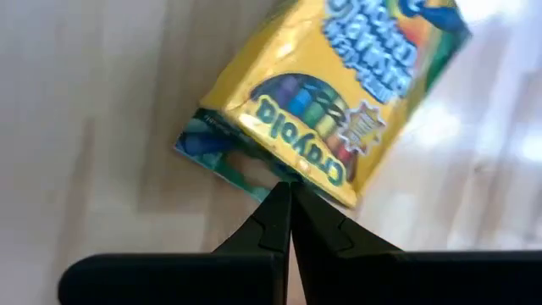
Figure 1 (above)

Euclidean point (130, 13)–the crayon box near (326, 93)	0.07 metres
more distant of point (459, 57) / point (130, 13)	point (459, 57)
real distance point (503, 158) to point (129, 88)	0.25 metres
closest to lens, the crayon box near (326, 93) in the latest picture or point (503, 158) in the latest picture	the crayon box near (326, 93) in the latest picture
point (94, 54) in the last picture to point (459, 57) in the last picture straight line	0.19 metres
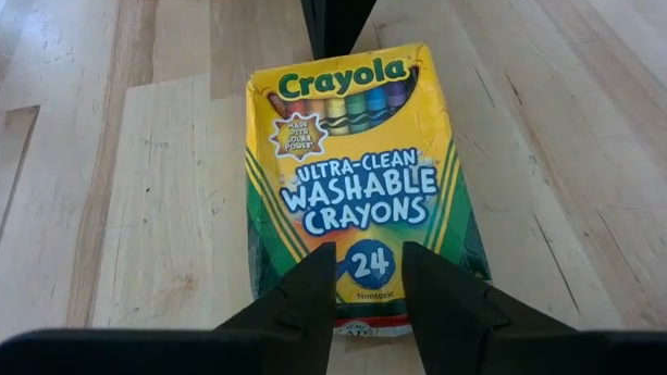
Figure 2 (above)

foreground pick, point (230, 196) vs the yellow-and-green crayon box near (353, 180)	the yellow-and-green crayon box near (353, 180)
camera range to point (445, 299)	0.07 metres
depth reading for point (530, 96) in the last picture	0.16 metres
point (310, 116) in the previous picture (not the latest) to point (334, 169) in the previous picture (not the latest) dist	0.02 metres
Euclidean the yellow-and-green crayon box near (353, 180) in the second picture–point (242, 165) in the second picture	0.06 metres
